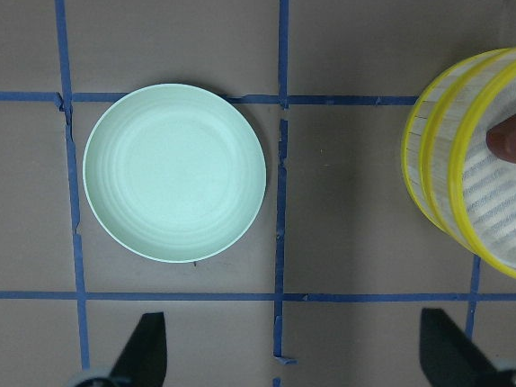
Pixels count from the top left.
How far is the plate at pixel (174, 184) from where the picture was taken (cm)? Somewhere near 48 centimetres.
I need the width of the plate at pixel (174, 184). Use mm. 202 millimetres wide.
